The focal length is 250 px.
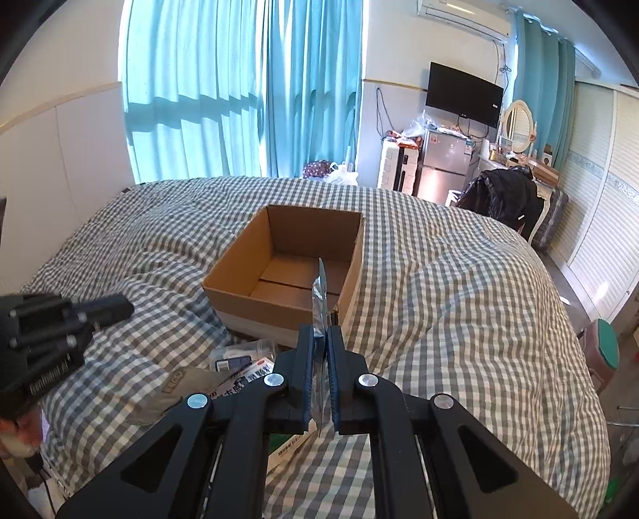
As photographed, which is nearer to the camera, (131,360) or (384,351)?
(131,360)

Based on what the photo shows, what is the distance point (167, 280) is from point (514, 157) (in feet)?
8.198

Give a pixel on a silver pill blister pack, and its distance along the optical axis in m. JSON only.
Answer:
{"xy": [320, 296], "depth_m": 0.132}

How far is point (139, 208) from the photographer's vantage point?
0.657 m

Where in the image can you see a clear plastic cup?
(248, 351)

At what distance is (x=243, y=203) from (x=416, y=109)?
6.350 feet

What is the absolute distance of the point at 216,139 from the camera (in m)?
1.392

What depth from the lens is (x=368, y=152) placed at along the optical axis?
6.825 ft

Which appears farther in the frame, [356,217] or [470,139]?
[470,139]

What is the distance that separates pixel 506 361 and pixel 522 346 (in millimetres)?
50

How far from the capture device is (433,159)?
1.661 m

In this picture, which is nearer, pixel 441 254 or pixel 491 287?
pixel 491 287

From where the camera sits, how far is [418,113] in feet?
5.685

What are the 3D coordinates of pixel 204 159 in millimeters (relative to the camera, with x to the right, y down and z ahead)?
(-735, -698, 1345)

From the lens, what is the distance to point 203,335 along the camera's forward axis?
33.3 centimetres

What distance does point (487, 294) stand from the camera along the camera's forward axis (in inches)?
13.80

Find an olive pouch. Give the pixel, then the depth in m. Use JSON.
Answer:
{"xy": [180, 391], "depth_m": 0.191}

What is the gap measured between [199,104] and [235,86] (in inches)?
19.82

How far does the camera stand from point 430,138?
1.566 metres

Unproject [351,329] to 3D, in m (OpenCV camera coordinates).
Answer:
(0.049, 0.093, 0.368)
